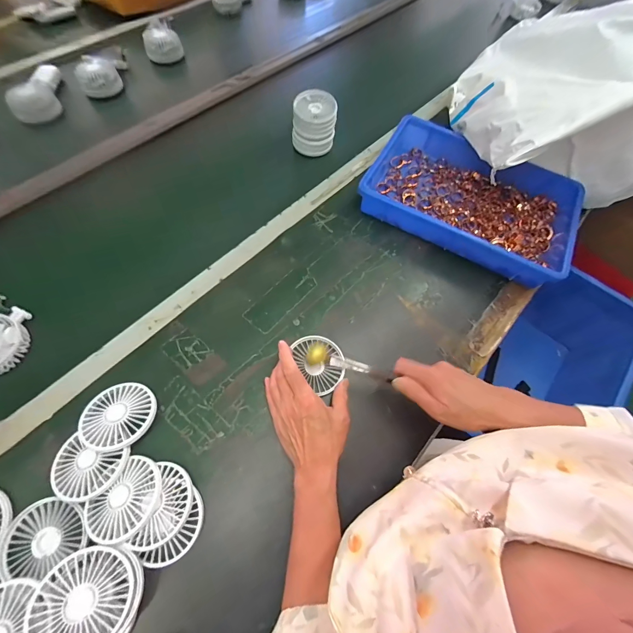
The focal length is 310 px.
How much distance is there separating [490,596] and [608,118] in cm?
63.3

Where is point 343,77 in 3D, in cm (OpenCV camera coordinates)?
(8.5, -74.6, 96.7)

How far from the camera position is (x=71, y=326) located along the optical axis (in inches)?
27.92

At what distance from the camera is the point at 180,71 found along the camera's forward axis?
827mm

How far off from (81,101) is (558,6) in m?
1.553

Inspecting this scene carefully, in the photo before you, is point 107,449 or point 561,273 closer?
point 107,449

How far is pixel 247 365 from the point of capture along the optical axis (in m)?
0.457

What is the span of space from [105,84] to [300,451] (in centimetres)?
90.6

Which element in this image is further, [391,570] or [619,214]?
[619,214]

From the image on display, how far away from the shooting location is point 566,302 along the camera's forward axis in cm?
81.7

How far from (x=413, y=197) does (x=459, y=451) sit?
46.7 cm

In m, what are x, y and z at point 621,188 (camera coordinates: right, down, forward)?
(0.591, -0.249, 0.599)

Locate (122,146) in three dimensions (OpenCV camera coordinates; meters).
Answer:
(-0.421, -0.370, 0.671)

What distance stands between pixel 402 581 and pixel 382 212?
0.509m

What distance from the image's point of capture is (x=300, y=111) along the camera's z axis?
2.068ft

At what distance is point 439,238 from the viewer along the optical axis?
0.540 m

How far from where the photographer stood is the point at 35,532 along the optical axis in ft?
1.167

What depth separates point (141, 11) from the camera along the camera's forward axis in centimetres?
85.0

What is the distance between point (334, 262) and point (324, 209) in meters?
0.121

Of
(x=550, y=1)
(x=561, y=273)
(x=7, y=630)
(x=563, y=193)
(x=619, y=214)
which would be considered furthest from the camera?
(x=550, y=1)

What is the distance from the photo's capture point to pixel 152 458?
15.21 inches

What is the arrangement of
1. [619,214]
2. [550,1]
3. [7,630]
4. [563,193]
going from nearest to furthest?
[7,630]
[563,193]
[619,214]
[550,1]

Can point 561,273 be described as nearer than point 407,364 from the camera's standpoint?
No
